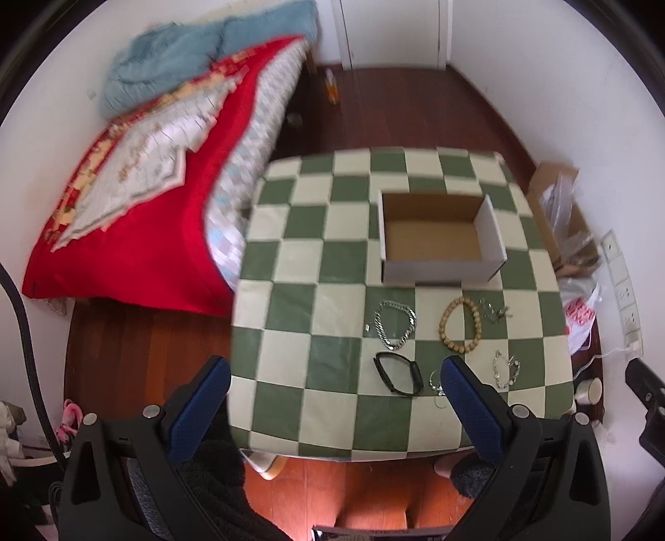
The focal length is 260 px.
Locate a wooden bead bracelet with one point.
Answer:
(459, 325)

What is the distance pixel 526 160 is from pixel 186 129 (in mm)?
1513

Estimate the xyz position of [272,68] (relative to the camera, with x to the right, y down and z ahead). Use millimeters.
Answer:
(-268, -924, 788)

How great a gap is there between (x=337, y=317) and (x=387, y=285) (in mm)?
87

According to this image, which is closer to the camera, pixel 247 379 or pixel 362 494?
pixel 247 379

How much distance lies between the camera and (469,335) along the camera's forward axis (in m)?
0.323

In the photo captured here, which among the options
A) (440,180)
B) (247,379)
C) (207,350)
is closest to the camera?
(247,379)

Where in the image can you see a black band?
(399, 373)

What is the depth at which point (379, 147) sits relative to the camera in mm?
1108

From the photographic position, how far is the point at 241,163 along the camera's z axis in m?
0.531

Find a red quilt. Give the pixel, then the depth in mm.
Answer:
(137, 217), 457 mm

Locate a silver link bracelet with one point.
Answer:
(507, 368)

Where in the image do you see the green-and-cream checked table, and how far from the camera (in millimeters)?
(316,333), 359 millimeters

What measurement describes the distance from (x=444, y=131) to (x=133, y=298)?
1598mm

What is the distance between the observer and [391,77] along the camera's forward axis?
1.463m

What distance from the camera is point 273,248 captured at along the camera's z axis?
1.400 ft

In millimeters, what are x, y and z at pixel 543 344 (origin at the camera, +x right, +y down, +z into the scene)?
(330, 98, 292)

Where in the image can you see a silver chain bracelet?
(395, 325)

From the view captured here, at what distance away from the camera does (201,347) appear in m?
0.832

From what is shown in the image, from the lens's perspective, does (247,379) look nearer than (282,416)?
No

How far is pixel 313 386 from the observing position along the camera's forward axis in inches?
12.98

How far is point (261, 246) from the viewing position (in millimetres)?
433

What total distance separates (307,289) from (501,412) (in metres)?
0.339
